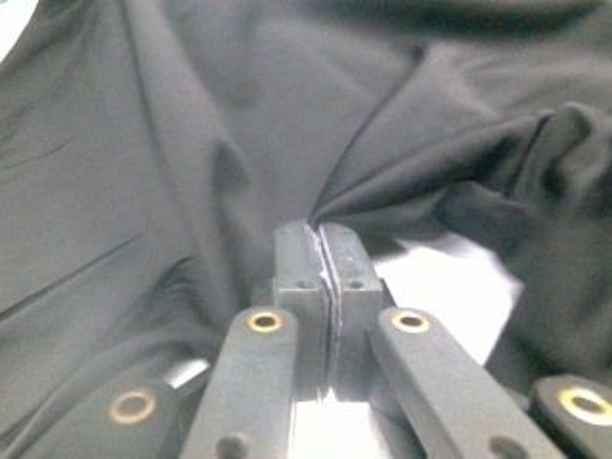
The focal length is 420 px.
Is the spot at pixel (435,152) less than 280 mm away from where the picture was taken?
Yes.

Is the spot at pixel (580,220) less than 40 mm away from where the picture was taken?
No.

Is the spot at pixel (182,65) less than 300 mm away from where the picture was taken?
Yes.

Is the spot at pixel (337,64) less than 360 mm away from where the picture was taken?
Yes.

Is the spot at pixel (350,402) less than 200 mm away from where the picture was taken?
Yes.

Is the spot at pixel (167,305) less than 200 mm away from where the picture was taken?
Yes.

